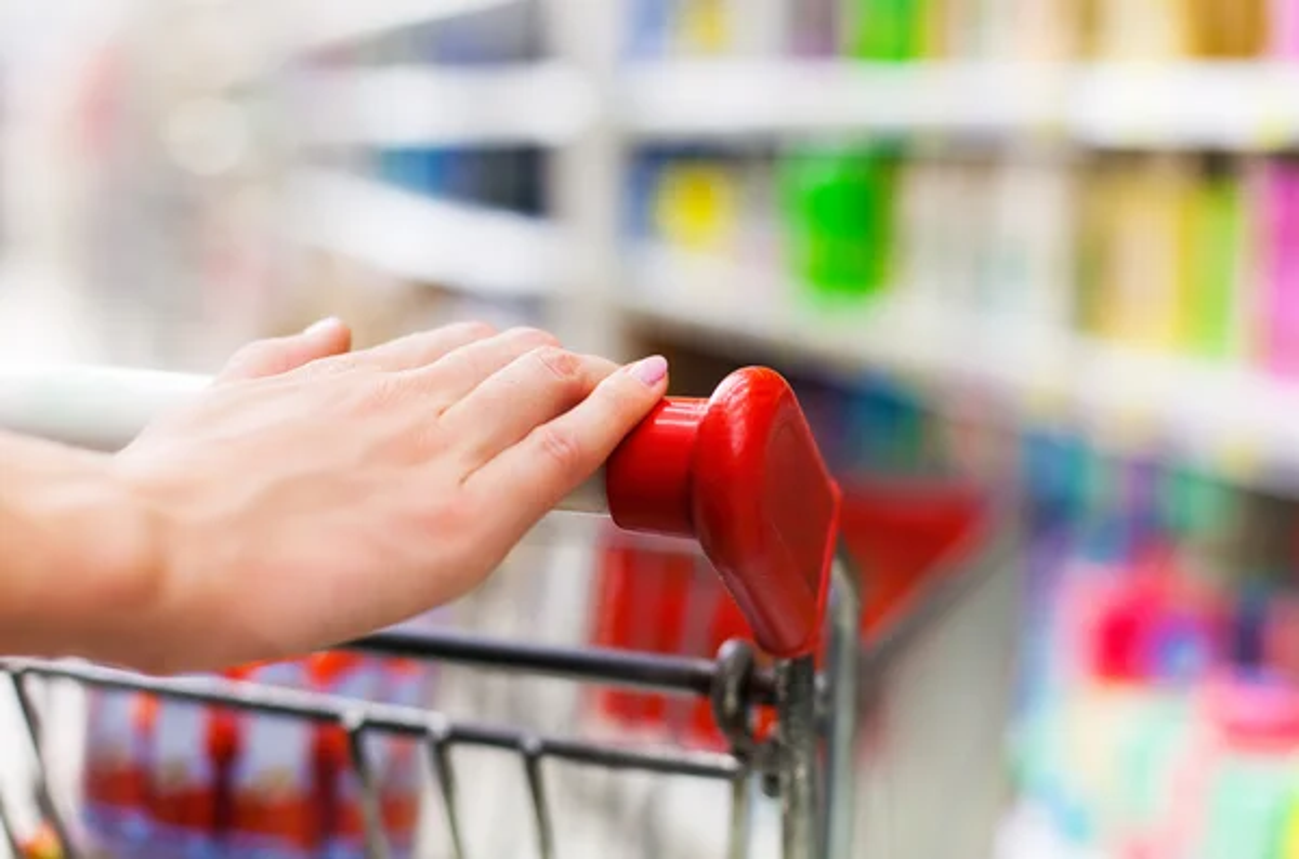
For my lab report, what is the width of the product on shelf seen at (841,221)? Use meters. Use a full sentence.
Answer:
The estimated width of the product on shelf seen at (841,221) is 0.163 meters.
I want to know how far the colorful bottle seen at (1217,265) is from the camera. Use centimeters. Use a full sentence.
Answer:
In camera coordinates, the colorful bottle seen at (1217,265) has a depth of 302.5 centimeters.
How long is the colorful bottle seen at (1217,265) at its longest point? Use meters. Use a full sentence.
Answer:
Along its longest axis, the colorful bottle seen at (1217,265) measures 0.243 meters.
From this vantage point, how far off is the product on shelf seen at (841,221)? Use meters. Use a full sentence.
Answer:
The distance from the camera to the product on shelf seen at (841,221) is 3.725 meters.
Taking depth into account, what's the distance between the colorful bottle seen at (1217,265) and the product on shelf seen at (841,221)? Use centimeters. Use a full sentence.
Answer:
In the real scene, the colorful bottle seen at (1217,265) and the product on shelf seen at (841,221) are separated by 81.6 centimeters, point to point.
